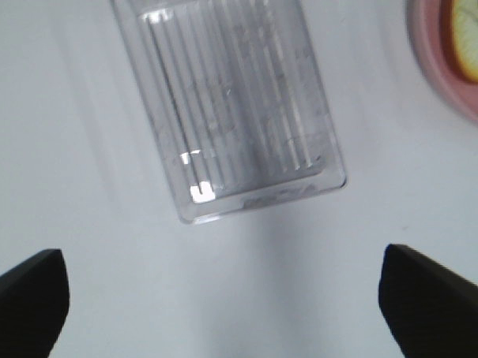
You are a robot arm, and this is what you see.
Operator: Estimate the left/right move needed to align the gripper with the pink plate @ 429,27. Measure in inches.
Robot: Right by 6.7 inches
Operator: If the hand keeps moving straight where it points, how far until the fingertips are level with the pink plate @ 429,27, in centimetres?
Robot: 23.8 centimetres
